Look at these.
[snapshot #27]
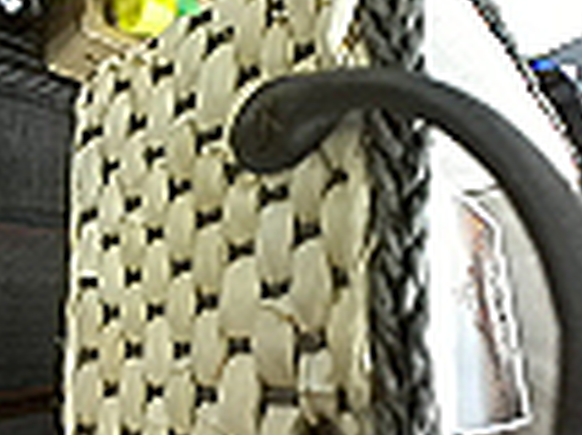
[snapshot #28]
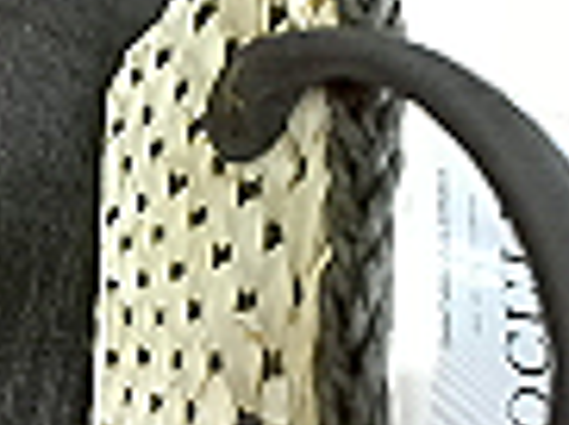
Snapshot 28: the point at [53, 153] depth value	0.32m
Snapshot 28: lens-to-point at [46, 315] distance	0.30m
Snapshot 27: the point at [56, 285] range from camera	1.01m
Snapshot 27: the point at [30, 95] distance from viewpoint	1.10m
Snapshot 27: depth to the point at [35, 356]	0.93m
